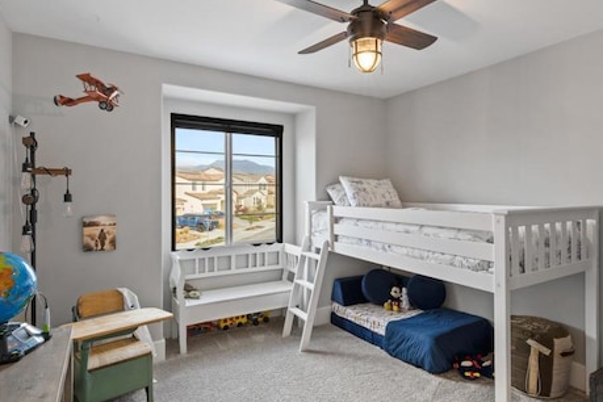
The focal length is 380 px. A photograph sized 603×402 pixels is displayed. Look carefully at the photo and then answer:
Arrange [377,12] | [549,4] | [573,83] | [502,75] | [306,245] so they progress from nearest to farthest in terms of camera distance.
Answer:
[377,12] < [549,4] < [573,83] < [502,75] < [306,245]

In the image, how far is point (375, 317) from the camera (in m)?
3.60

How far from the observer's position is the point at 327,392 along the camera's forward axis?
2706 millimetres

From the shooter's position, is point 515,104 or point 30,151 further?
point 515,104

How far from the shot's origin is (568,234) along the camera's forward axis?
2459 millimetres

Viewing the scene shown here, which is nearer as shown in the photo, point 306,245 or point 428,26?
point 428,26

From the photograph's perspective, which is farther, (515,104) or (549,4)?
(515,104)

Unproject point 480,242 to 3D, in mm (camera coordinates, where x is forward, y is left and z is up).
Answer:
(2264, -1087, -250)

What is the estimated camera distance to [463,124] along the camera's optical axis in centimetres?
362

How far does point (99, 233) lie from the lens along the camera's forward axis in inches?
120

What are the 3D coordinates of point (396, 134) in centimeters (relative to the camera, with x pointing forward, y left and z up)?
(443, -112, 78)

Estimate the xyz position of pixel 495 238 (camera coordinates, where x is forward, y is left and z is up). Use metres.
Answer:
(2.12, -1.11, -0.21)

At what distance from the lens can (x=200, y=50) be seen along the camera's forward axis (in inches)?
122

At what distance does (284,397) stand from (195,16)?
2627 mm

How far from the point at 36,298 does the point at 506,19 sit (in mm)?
3889

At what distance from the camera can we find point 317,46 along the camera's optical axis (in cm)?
224

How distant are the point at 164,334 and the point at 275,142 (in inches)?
91.4

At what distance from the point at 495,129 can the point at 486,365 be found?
198 centimetres

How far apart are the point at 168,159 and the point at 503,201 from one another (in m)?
3.19

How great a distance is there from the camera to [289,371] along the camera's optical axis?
3032mm

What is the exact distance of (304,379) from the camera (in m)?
2.90

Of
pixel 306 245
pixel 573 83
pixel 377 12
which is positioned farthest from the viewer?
pixel 306 245

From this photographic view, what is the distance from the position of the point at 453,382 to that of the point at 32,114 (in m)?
3.66
